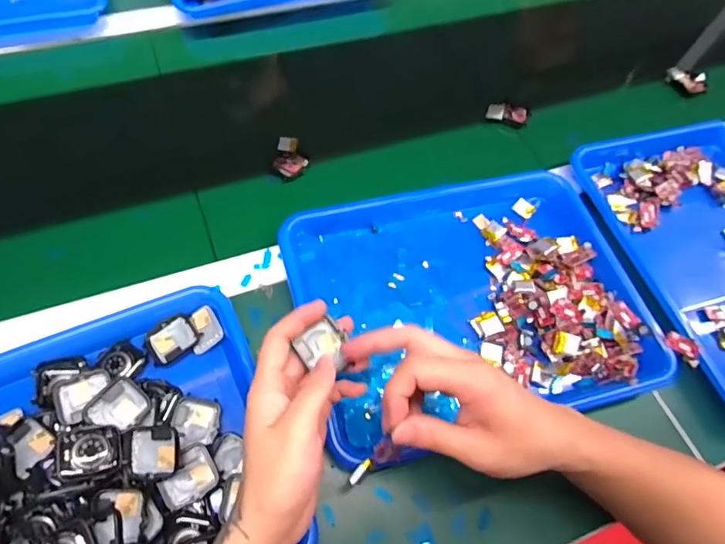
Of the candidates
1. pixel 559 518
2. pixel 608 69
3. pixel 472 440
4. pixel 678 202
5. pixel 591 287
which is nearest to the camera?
pixel 472 440

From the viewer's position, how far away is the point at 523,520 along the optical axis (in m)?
0.379

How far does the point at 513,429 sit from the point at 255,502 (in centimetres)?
16.2

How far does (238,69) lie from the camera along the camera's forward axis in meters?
1.020

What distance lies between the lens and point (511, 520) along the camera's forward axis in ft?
1.245

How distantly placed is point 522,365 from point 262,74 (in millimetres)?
888

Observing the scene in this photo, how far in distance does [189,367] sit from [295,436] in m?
0.166

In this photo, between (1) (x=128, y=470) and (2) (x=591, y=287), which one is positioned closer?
(1) (x=128, y=470)

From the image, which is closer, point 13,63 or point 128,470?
point 128,470

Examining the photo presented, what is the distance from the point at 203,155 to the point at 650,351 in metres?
0.965

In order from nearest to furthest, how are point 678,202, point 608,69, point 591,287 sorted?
point 591,287
point 678,202
point 608,69

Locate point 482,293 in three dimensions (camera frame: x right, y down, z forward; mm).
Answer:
(121, 22, 472)

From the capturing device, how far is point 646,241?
52.9 cm

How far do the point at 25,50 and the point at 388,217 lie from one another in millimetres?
533

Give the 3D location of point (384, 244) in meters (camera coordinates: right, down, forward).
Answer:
(0.021, -0.029, 0.482)

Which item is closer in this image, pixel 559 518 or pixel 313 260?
pixel 559 518

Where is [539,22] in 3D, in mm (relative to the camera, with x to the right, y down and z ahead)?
(504, -719, 1352)

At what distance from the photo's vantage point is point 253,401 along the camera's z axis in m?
0.290

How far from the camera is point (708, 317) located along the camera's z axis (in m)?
0.489

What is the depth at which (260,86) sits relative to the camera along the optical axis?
104.3 centimetres

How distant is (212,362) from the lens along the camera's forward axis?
0.400 metres

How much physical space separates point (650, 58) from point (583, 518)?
1.256 m

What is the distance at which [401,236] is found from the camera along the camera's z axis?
488 millimetres
